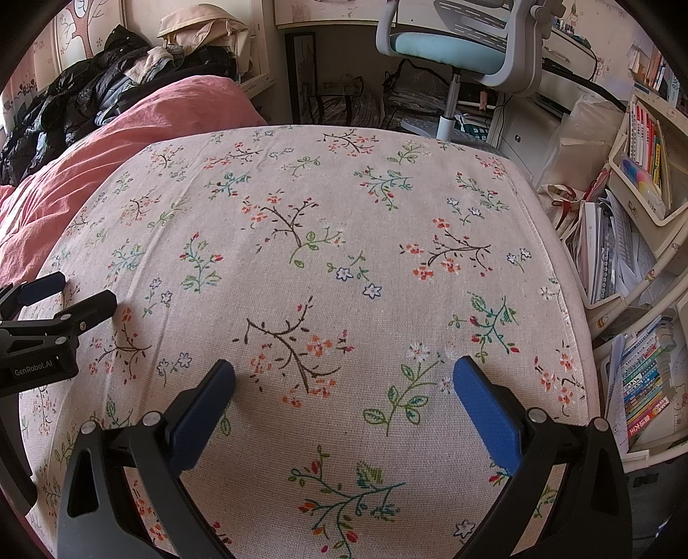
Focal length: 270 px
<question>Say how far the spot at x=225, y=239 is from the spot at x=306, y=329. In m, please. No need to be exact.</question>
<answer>0.08 meters</answer>
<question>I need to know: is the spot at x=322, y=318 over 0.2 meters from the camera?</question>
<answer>no</answer>
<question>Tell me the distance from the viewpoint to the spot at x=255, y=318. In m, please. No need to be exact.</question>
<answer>0.12 meters</answer>
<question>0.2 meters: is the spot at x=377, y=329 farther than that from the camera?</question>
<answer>no</answer>
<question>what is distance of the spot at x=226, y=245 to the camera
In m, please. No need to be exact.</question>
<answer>0.15 meters</answer>
